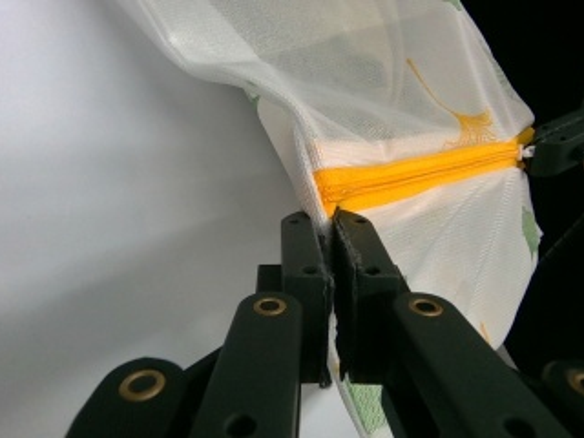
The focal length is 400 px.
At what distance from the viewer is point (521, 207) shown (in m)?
0.217

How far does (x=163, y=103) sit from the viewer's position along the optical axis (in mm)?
174

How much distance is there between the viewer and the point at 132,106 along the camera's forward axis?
0.533 feet

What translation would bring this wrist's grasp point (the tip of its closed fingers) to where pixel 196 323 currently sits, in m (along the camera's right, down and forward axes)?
(-0.042, 0.029, 0.022)

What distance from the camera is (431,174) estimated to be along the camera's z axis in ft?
0.568

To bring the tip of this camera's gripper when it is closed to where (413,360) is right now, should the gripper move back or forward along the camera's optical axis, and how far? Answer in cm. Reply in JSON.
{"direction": "back", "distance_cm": 5.2}

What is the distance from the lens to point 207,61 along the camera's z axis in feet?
0.486

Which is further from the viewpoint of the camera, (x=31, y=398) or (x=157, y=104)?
(x=157, y=104)

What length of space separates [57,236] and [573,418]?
0.131 metres

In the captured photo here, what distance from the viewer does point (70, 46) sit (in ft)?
0.513

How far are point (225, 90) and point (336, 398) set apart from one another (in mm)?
156

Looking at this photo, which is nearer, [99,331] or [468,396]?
[468,396]

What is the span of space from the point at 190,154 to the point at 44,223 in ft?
0.217

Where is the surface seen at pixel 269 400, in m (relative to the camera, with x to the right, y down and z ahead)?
(-0.003, 0.023, 0.051)

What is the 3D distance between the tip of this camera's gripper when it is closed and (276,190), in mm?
85

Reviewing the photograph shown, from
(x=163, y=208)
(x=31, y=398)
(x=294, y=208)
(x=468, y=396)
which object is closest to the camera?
(x=468, y=396)

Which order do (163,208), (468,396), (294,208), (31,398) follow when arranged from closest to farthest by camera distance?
(468,396) < (31,398) < (163,208) < (294,208)

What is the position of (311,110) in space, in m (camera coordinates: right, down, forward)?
(0.007, -0.041, 0.148)

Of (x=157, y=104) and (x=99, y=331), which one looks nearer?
(x=99, y=331)

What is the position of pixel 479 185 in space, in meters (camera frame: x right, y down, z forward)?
(0.091, -0.016, 0.193)

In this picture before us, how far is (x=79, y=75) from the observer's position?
15.3cm

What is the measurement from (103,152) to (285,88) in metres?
0.072

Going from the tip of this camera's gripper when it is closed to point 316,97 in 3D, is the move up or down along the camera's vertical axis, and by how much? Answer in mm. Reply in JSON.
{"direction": "up", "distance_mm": 59}

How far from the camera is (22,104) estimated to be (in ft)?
0.436

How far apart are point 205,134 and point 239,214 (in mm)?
42

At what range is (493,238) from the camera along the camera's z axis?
195mm
